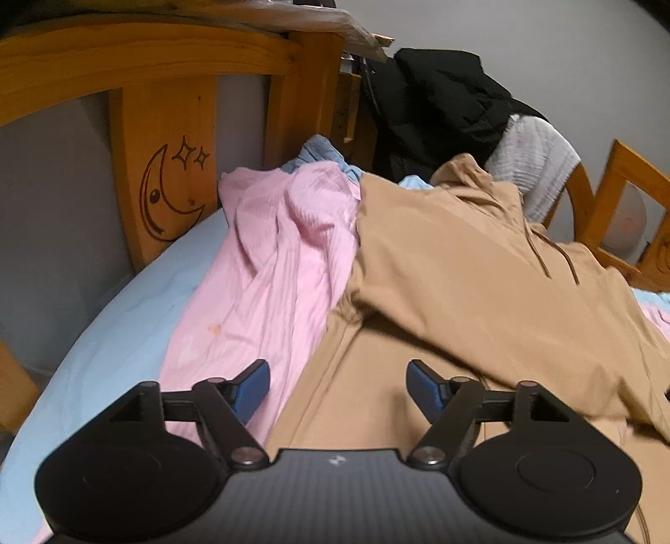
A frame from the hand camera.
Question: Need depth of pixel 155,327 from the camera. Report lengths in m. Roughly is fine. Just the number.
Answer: 0.20

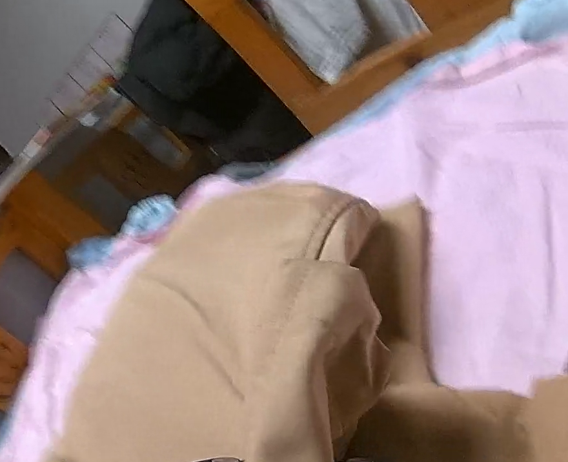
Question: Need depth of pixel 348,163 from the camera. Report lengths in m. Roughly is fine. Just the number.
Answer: 0.42

